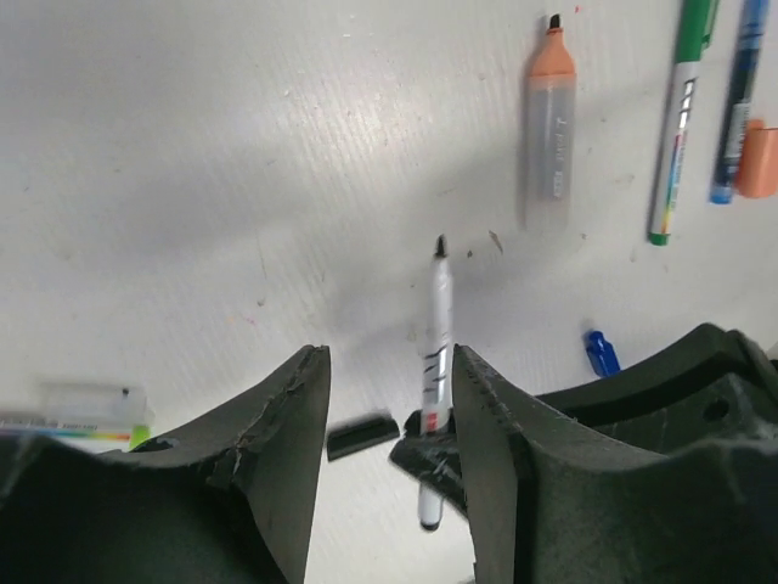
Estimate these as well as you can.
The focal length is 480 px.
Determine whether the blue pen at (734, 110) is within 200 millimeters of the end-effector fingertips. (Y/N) N
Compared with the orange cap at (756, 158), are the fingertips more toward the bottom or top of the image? The fingertips are closer to the bottom edge than the orange cap at (756, 158).
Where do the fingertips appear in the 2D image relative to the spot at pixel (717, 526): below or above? The fingertips appear above the spot at pixel (717, 526) in the 2D image.
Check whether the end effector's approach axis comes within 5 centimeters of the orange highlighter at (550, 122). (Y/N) N
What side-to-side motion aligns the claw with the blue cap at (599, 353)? It's 12.9 centimeters to the right.
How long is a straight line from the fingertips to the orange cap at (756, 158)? 27.0 centimeters.
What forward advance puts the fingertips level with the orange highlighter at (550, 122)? Approximately 13.1 centimeters.
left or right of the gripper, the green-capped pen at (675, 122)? It's right for the green-capped pen at (675, 122).
